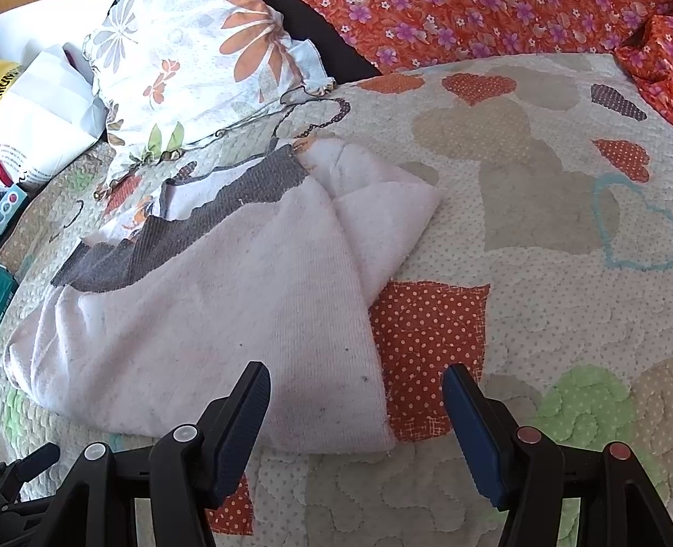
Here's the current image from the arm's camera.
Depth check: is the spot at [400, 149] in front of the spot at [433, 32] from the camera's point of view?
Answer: yes
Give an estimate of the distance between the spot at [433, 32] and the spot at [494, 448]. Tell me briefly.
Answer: Approximately 51.5 cm.
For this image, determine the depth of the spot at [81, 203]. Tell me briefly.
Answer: Its depth is about 52.8 cm.
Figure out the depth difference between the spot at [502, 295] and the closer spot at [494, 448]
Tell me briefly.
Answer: About 10.2 cm.
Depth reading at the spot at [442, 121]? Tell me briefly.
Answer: The depth is 28.1 cm.
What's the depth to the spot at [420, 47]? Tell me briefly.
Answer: The depth is 40.6 cm.
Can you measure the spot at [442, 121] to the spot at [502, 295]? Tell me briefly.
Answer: Around 19.4 cm, point to point.
